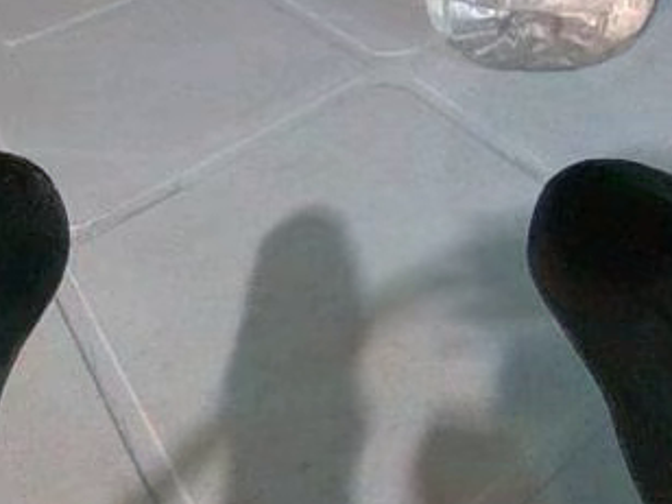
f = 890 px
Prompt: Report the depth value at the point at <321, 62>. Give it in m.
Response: It's 0.26 metres away.

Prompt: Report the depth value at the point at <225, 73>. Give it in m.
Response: It's 0.26 metres away.

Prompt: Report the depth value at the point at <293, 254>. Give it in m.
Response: It's 0.20 metres away.

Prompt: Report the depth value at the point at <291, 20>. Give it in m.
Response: It's 0.28 metres away.

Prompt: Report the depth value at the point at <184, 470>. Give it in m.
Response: It's 0.16 metres away.

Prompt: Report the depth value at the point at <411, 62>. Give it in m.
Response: It's 0.25 metres away.

